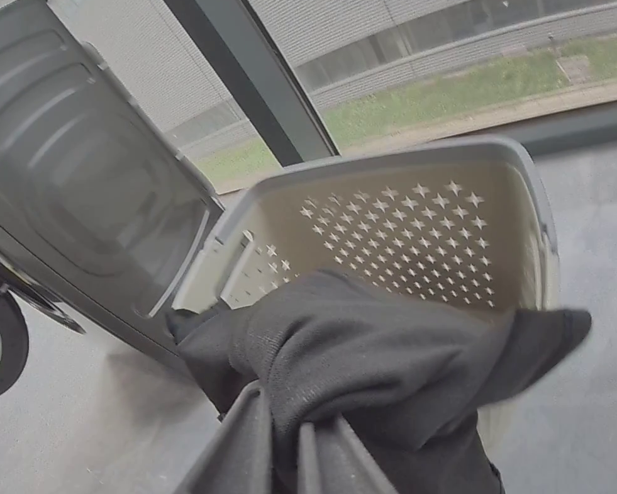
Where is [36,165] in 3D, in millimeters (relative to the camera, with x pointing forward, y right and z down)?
(404, -432, -120)

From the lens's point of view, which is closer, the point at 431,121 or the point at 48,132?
the point at 48,132

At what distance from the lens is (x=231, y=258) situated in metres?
0.454

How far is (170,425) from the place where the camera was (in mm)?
696

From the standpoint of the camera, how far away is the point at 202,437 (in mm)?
640

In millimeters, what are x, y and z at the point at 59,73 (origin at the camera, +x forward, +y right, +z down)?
(428, -439, -300)

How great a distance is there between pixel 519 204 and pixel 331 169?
0.223 metres

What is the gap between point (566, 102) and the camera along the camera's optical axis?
1.979 ft

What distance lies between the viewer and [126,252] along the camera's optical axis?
0.544 m

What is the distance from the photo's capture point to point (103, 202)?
50.9cm

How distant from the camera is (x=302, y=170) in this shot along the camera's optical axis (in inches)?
17.03

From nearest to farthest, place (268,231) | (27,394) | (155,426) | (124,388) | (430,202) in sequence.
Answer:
1. (430,202)
2. (268,231)
3. (155,426)
4. (124,388)
5. (27,394)

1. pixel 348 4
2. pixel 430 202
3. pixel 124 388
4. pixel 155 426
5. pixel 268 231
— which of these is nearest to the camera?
pixel 430 202

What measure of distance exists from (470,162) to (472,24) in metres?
0.455

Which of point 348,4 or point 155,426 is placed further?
point 155,426

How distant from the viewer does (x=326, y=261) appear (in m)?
0.580

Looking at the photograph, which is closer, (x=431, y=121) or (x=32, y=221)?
(x=32, y=221)

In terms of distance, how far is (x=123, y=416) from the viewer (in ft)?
2.549

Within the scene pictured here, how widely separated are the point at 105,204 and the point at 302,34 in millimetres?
558

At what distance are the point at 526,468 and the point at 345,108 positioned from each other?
811 mm

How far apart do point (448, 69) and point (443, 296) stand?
0.487 m

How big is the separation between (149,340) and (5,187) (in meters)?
0.368

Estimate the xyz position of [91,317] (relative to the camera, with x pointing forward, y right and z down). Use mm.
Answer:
(478, -360, 127)
